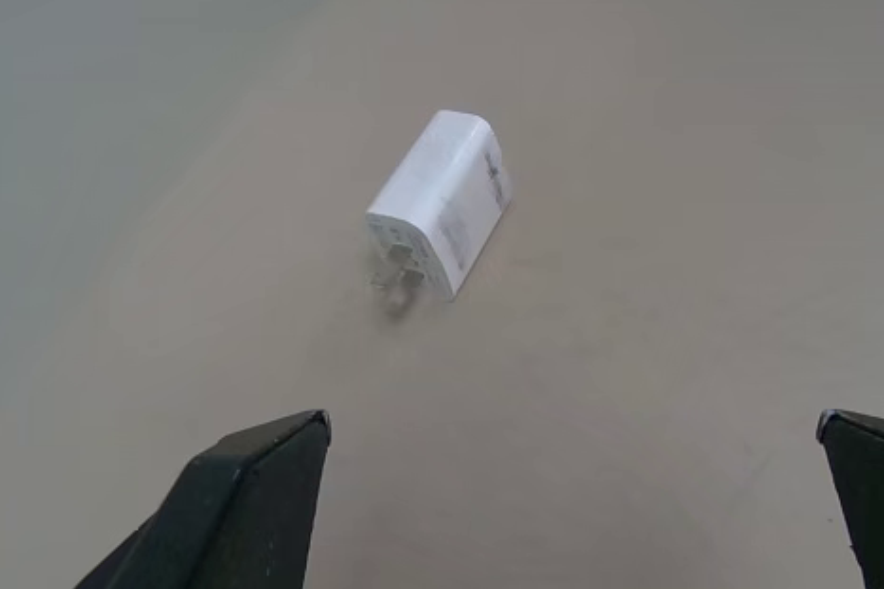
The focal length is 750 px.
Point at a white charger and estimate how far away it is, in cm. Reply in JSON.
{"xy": [436, 213], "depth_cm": 21.6}
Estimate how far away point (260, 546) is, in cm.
7.7
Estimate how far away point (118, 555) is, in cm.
6.5
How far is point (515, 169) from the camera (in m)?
0.262
